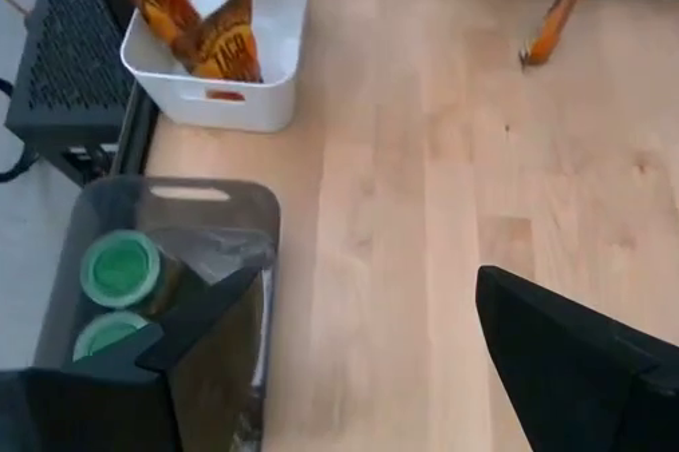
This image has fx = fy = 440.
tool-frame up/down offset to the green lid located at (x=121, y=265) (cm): down: 5.4
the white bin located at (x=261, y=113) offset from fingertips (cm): left: 7.1; up: 1.2; forward: 27.9
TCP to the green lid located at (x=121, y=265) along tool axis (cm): 12.3
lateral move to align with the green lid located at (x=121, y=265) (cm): left: 12.9
